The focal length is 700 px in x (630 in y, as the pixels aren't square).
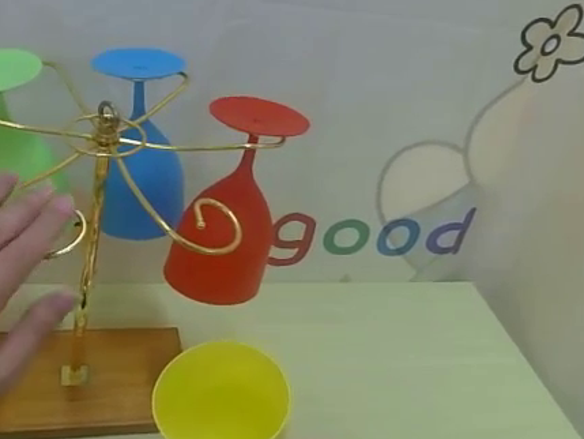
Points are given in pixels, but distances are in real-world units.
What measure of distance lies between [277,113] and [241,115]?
0.028m

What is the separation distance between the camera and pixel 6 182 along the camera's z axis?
37.8 cm

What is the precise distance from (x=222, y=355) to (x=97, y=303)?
32.1cm

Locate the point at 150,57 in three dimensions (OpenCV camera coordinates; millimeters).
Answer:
(-116, -147, 552)

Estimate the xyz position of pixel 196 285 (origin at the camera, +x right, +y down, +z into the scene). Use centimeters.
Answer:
(-7.9, 5.9, 57.3)

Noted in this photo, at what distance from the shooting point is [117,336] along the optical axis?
69.6cm

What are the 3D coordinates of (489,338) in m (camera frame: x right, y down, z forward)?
(0.226, 0.150, 0.839)

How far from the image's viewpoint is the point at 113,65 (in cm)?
54.5

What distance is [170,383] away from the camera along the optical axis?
455 mm

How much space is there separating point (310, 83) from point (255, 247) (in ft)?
0.724

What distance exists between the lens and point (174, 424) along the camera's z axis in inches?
18.29

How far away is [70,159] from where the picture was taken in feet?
1.443

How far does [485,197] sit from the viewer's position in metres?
0.850

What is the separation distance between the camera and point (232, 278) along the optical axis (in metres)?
0.573

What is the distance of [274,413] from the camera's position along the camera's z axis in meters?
0.465
